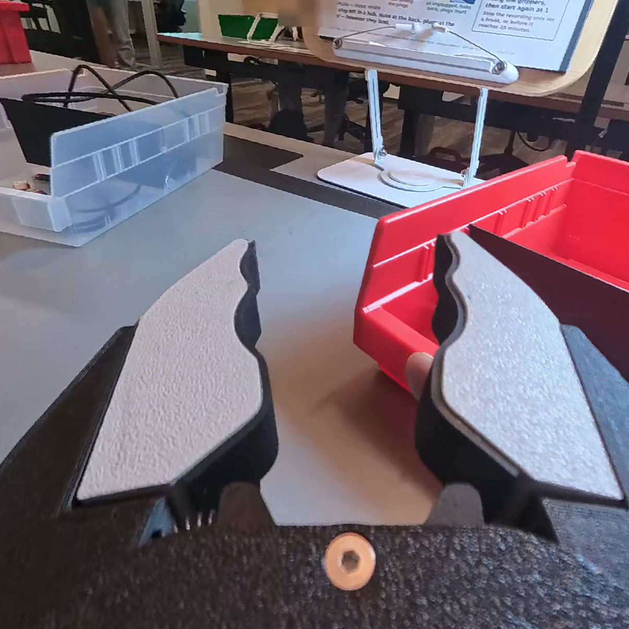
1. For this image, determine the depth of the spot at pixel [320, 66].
65.7 inches.
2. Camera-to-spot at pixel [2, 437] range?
9.4 inches.
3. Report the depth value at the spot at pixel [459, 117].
60.4 inches.
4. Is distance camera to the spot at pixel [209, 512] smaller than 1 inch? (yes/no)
No.
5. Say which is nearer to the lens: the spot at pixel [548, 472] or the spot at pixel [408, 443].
The spot at pixel [548, 472].
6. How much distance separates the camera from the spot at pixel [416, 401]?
10.1 inches.
